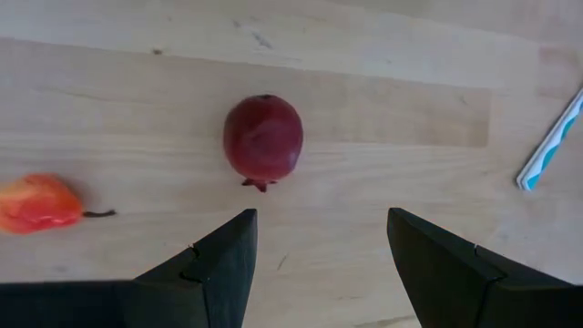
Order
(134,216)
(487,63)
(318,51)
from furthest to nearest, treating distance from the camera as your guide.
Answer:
(487,63) > (318,51) > (134,216)

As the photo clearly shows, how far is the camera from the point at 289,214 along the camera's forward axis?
0.206 metres

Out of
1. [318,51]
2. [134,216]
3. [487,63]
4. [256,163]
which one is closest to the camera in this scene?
[256,163]

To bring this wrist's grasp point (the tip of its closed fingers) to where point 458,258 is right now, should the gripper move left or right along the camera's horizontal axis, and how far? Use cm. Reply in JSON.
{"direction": "right", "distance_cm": 2.8}

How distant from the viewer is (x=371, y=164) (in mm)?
220

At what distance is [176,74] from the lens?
0.177m

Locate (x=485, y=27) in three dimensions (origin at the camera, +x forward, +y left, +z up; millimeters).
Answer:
(239, -157, 114)

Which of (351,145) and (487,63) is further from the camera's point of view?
(487,63)

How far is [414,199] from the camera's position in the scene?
0.768ft

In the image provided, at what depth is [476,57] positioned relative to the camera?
0.783 ft

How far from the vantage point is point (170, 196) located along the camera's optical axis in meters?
0.183

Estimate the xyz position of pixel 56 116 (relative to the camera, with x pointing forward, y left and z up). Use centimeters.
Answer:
(16.2, 13.2, 2.8)

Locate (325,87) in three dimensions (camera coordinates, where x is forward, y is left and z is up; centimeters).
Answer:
(20.5, -2.2, 5.5)

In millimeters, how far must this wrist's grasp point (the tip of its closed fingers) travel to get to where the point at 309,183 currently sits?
98

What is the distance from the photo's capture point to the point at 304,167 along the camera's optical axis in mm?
206

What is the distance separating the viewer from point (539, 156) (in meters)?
0.261

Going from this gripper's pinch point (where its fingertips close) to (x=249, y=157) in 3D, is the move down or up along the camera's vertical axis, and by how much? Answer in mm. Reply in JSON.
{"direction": "up", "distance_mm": 24}

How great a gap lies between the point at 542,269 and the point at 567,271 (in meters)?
0.036

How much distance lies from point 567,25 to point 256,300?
355mm

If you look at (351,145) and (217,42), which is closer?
(217,42)

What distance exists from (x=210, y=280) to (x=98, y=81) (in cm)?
15.7

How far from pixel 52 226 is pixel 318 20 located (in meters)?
0.198

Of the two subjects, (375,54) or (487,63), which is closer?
(375,54)

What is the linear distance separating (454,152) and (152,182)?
22.8 cm

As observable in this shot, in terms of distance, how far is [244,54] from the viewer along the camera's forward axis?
0.615ft

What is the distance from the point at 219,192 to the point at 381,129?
0.125 metres

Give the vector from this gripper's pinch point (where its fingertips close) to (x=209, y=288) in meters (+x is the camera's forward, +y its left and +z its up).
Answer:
(-0.047, 0.028, -0.007)
